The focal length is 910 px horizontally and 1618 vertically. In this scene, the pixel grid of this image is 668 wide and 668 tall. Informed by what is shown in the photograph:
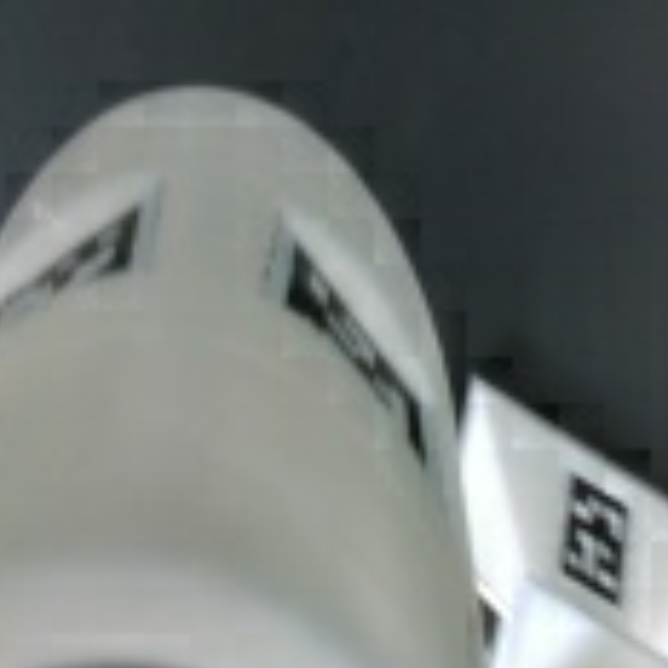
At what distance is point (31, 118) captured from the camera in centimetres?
28.7

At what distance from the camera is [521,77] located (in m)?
0.279

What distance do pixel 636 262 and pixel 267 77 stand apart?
119mm

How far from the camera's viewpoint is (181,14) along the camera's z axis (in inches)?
11.13

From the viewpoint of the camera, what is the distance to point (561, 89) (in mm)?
279

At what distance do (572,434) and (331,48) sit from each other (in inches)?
4.03

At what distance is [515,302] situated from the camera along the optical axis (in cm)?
28.4

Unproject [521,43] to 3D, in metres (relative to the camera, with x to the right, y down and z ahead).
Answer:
(0.057, -0.050, 0.278)

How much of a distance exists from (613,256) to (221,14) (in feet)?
0.419

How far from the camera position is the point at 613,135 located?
279 mm

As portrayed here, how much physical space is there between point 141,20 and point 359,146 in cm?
6.8

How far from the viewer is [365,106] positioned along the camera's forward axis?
0.282 metres

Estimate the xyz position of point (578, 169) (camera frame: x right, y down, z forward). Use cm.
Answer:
(7.6, -2.9, 28.0)

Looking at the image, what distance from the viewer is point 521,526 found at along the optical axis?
0.271 meters

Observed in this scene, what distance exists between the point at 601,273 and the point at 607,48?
3.9cm

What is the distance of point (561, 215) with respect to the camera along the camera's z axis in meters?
0.282

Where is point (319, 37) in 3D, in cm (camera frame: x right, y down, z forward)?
(-0.4, -5.0, 28.1)
